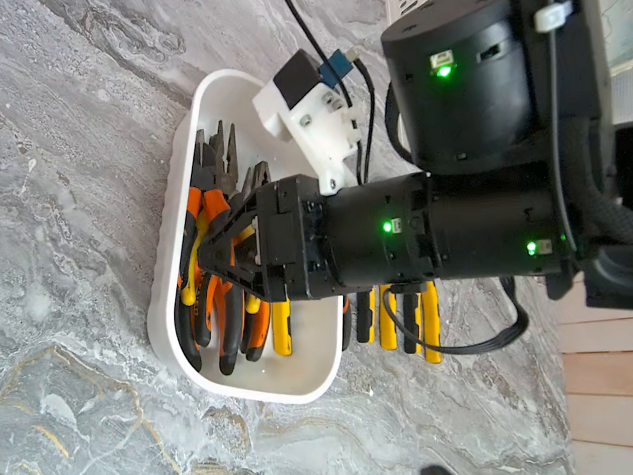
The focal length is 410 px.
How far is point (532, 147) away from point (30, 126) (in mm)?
306

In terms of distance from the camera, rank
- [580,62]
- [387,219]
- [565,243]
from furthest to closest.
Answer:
1. [387,219]
2. [565,243]
3. [580,62]

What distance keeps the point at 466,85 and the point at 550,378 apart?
70.3 cm

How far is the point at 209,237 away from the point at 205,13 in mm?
245

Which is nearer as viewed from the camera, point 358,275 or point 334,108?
point 358,275

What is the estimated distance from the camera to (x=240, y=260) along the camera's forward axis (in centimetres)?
28.1

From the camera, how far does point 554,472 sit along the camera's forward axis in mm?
688

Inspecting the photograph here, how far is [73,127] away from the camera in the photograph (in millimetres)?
294

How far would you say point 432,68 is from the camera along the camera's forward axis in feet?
0.558

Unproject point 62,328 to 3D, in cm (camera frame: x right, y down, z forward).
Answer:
(-17.8, 6.0, 25.6)

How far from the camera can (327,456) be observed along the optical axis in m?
0.398

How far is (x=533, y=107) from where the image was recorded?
17.6 cm

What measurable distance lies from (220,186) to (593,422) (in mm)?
733

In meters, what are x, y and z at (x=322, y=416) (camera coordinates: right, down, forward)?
(0.002, 0.162, 0.405)

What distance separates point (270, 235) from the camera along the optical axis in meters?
0.240

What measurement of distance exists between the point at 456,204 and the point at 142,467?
0.856 ft

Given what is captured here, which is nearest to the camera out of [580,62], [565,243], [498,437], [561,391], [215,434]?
[580,62]

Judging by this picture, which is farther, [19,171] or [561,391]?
[561,391]

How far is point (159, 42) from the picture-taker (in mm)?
369

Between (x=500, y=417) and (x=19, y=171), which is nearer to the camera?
(x=19, y=171)

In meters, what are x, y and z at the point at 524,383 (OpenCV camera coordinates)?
(0.288, 0.201, 0.688)

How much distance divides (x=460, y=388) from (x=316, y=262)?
413 millimetres

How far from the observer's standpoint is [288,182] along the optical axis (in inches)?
9.36
